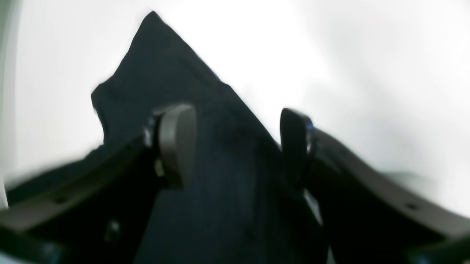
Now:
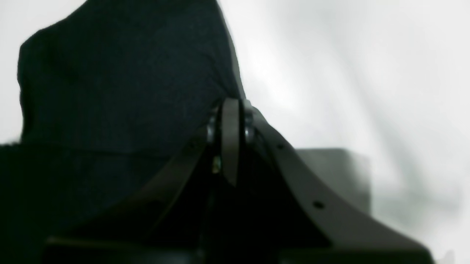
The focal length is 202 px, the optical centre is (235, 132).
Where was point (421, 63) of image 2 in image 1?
[286, 20]
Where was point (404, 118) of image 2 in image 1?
[286, 48]
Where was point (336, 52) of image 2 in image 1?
[248, 31]
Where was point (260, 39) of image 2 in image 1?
[213, 39]
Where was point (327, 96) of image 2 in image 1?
[250, 53]
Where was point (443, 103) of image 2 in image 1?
[301, 34]
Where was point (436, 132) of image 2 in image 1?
[302, 49]
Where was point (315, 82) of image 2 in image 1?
[243, 49]
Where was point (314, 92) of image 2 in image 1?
[243, 54]
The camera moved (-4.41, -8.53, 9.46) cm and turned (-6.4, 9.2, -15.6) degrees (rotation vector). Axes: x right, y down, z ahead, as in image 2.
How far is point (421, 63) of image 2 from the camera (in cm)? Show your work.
Same point in image 1: (286, 20)
Lens distortion: small
Without the rotation = (286, 20) rotated by (6.4, -9.2, 15.6) degrees = (287, 8)
Parallax in x = 287 - 421 = -134 px
Pixels from centre = 287 - 235 = 52 px
Depth = (focal length × move right - pixels from centre × move ahead) / parallax = (202 × (-4.41) - 52 × 9.46) / (-134) = (-890.82 - 491.92) / (-134) = -1382.74 / (-134) = 10.3 cm
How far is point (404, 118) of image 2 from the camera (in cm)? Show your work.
Same point in image 1: (286, 48)
Lens distortion: small
Without the rotation = (286, 48) rotated by (6.4, -9.2, 15.6) degrees = (278, 37)
Parallax in x = 278 - 404 = -126 px
Pixels from centre = 278 - 235 = 43 px
Depth = (focal length × move right - pixels from centre × move ahead) / parallax = (202 × (-4.41) - 43 × 9.46) / (-126) = (-890.82 - 406.78) / (-126) = -1297.6 / (-126) = 10.3 cm
